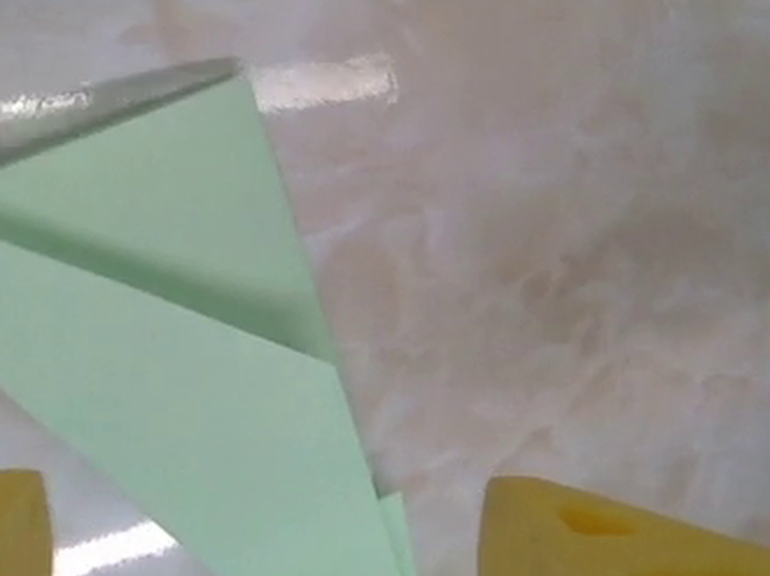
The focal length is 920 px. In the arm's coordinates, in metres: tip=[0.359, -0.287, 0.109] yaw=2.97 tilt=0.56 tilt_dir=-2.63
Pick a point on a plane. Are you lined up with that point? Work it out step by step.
Plane: at (162, 339)
Going straight down, the gripper lands at: (57, 310)
Error right in the image ≈ 0.021 m
Error up in the image ≈ -0.008 m
Image right, in the arm's axes = (cos(yaw), sin(yaw)) = (cos(2.97), sin(2.97)) = (-0.985, 0.171)
Image up, in the arm's axes = (-sin(yaw), cos(yaw)) = (-0.171, -0.985)
Move = error right × image right + error up × image up = 0.021 × (-0.985, 0.171) + (-0.008) × (-0.171, -0.985) = (-0.019, 0.011) m
New position = tip + move = (0.359, -0.287) + (-0.019, 0.011) = (0.340, -0.276) m
Length of the move = √((-0.019)² + 0.011²) = 0.022 m
Lined up (within 0.02 m)? 0.022 ≥ 0.02, so no
